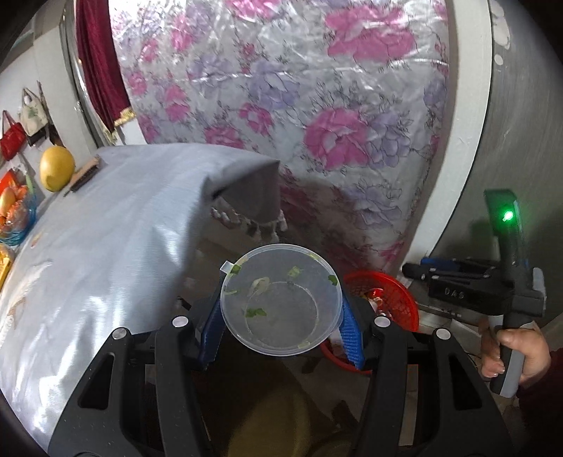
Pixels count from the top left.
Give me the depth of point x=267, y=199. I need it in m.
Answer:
0.288 m
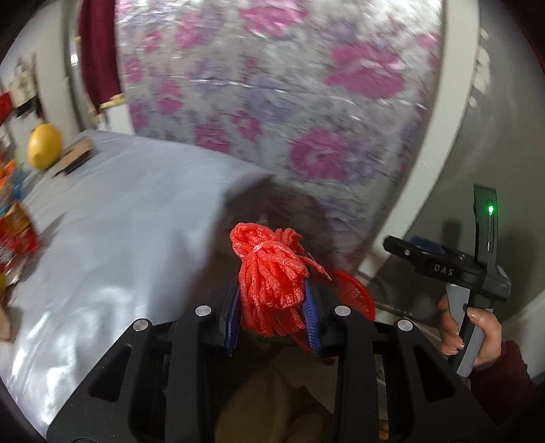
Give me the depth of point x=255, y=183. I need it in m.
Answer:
0.224 m
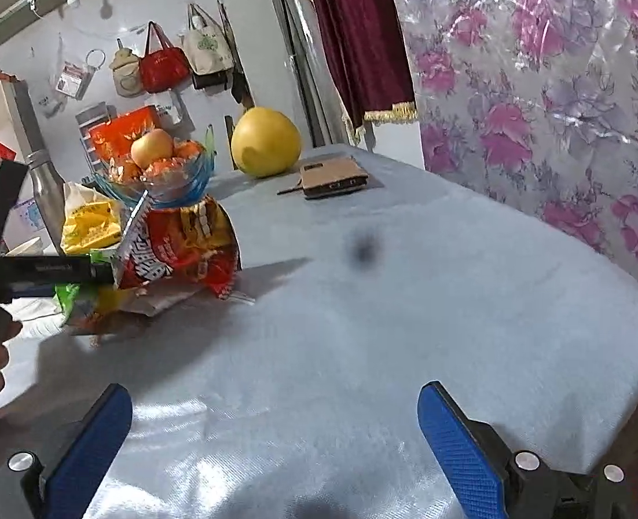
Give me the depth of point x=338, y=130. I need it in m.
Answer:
2.396 m
